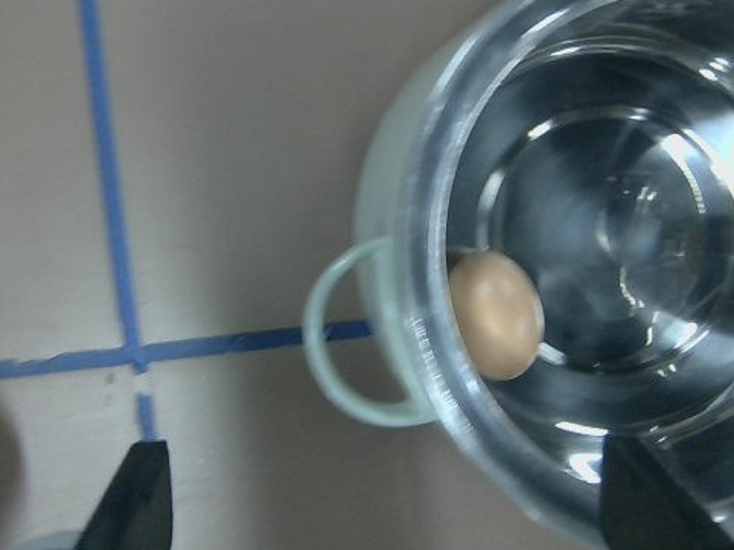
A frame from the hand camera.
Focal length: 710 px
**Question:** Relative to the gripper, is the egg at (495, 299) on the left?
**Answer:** No.

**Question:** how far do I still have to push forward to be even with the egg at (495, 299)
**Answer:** Along the gripper's pointing direction, the egg at (495, 299) lies ahead of the fingertips by 154 mm.

